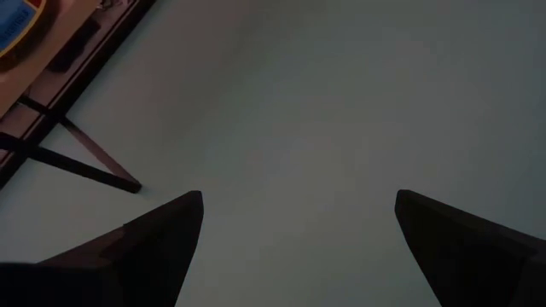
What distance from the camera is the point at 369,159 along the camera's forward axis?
225 millimetres

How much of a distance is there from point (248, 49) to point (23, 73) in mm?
200

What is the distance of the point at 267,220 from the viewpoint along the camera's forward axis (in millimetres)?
232

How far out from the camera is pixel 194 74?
0.323 m

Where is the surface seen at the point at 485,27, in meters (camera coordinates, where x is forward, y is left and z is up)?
(0.235, -0.180, 0.110)

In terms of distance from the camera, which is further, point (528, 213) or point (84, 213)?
point (84, 213)

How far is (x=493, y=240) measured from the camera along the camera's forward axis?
65 millimetres

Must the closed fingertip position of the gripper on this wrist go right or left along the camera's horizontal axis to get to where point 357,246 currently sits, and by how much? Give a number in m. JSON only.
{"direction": "right", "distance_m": 0.050}

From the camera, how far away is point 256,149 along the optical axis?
261 mm

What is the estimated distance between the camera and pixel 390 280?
18.9 cm

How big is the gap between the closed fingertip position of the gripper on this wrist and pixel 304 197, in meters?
0.122

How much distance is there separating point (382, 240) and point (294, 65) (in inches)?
7.29

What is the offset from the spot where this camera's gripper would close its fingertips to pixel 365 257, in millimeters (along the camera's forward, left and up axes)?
(90, -55, -55)

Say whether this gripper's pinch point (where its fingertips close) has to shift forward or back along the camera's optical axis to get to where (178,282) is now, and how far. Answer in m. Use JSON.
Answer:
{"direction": "back", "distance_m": 0.022}

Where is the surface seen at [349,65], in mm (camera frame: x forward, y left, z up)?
(263, -71, 87)

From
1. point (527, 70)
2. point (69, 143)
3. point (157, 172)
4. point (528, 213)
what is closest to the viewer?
point (528, 213)

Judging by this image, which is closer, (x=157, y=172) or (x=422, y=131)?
(x=422, y=131)

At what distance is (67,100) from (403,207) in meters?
0.446

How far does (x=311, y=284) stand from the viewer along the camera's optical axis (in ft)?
0.668

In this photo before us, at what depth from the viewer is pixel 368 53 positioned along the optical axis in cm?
26.1

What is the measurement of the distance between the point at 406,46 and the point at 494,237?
0.231 meters

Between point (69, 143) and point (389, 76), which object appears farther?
point (69, 143)

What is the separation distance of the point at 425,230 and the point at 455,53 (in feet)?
0.698

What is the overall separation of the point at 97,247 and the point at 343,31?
0.931ft

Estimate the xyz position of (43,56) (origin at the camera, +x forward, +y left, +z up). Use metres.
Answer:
(0.182, 0.155, 0.066)

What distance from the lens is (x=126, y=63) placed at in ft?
1.211

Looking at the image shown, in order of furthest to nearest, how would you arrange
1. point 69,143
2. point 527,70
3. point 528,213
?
point 69,143 > point 527,70 > point 528,213
